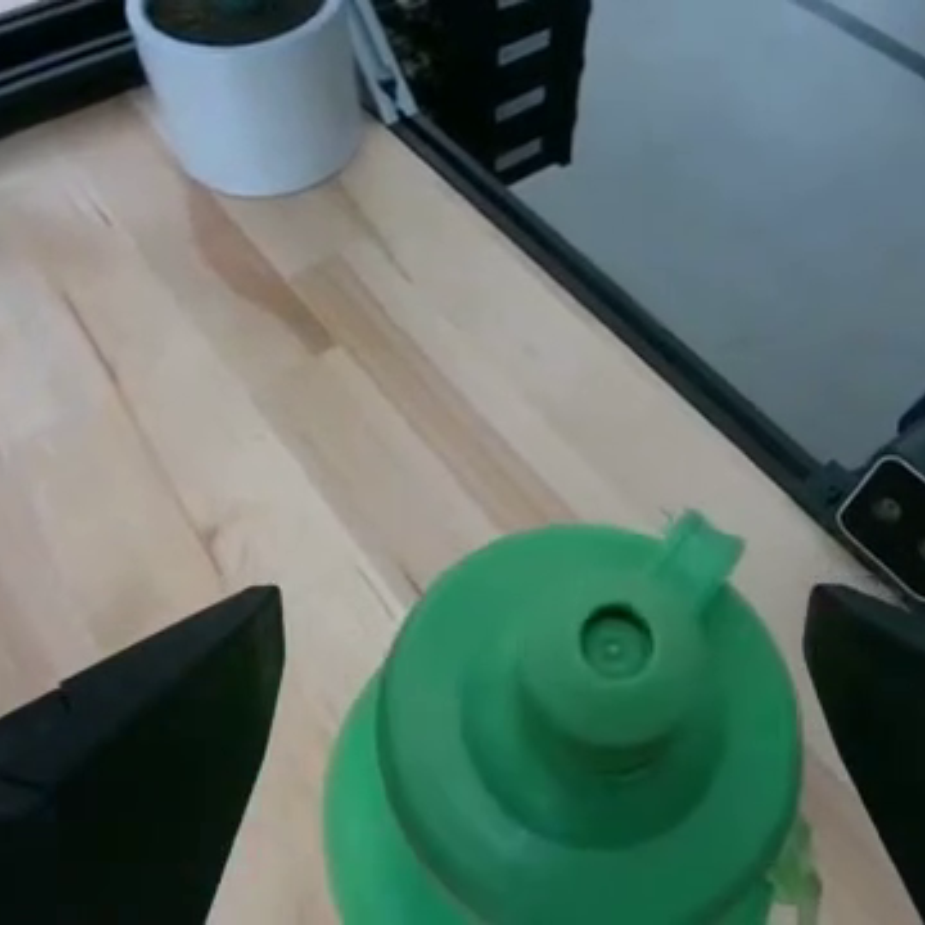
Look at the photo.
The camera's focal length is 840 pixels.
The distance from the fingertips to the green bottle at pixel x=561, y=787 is 0.032 m.
